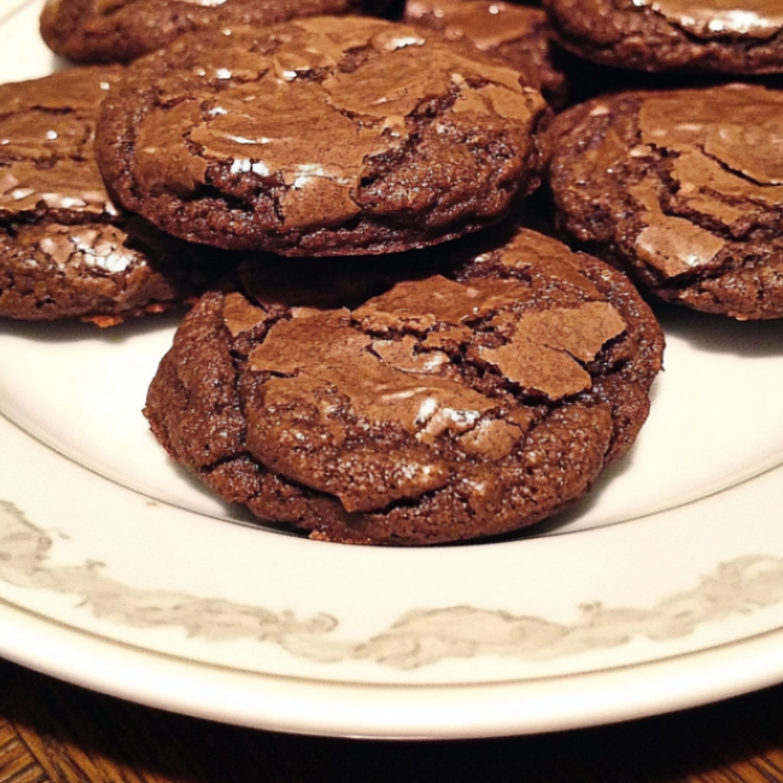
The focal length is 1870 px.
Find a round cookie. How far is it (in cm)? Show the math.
Position in the image: (409, 387)
Endpoints: (145, 409), (660, 362)
Apparent size = √((660 − 145)² + (409 − 362)²) = 517 px
Real size ≈ 8.3 cm
Distance = focal length × real size / apparent size = 1870 × 8.3 / 517 = 30.0 cm
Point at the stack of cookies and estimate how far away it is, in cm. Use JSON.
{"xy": [439, 168], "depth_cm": 30.3}
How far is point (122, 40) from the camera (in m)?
0.360
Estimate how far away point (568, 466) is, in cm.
28.9
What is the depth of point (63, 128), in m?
0.339
